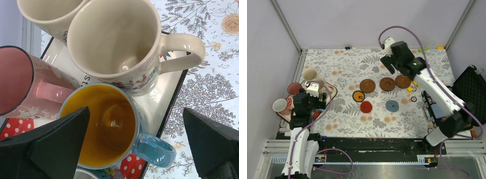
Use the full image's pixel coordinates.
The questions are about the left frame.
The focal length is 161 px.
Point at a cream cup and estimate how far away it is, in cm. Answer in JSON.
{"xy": [116, 37], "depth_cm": 21.8}
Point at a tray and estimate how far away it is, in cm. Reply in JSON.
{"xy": [159, 100], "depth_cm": 26.5}
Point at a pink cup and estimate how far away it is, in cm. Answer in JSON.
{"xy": [5, 82], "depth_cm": 21.3}
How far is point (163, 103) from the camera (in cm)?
26.3
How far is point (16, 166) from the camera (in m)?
0.06
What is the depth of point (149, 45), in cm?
21.9
